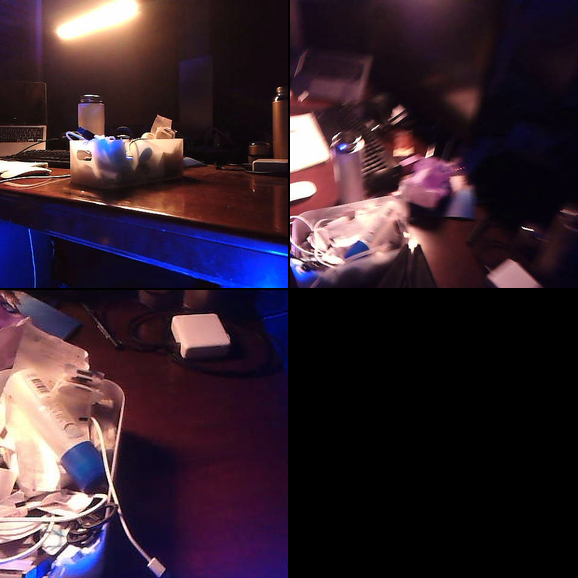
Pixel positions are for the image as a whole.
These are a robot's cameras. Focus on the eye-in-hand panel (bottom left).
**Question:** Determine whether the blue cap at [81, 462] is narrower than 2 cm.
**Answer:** nope

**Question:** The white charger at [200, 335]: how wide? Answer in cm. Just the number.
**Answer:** 8.8

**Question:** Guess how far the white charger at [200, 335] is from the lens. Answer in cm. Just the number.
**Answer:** 66.3

